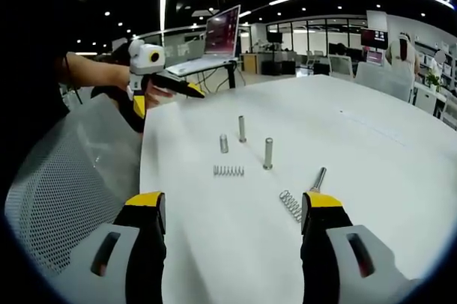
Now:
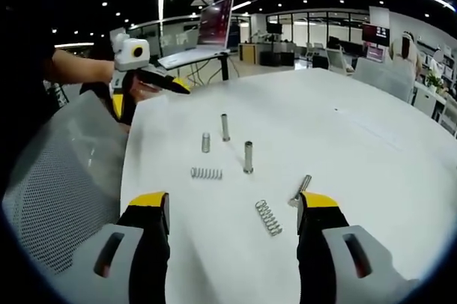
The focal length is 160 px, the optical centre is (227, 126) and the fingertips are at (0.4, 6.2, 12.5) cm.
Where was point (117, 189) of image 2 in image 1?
[133, 190]
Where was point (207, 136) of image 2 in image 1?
[225, 138]
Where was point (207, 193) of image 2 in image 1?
[229, 189]
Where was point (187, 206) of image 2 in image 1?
[208, 201]
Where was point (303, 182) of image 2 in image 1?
[320, 173]
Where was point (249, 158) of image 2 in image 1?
[269, 154]
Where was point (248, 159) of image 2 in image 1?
[268, 155]
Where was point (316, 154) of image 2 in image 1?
[327, 150]
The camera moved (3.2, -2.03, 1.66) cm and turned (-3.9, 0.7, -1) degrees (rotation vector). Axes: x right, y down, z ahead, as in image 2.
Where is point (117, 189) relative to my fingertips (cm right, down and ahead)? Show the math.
In image 1: (133, 190)
Lens distortion: too large to triangulate
Depth by eye ~ 24.2 cm
Right of the camera ~ -21.8 cm
Down from the camera ~ 12.5 cm
Offset = (right, down, depth) - fingertips = (-21.8, 12.5, 24.2) - (0.4, 6.2, 12.5) = (-22.2, 6.3, 11.7) cm
Between the fingers? no
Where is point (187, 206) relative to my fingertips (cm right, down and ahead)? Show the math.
In image 1: (208, 201)
Lens distortion: too large to triangulate
Depth by eye ~ 20.4 cm
Right of the camera ~ -5.7 cm
Down from the camera ~ 11.4 cm
Offset = (right, down, depth) - fingertips = (-5.7, 11.4, 20.4) - (0.4, 6.2, 12.5) = (-6.1, 5.2, 7.9) cm
Between the fingers? no
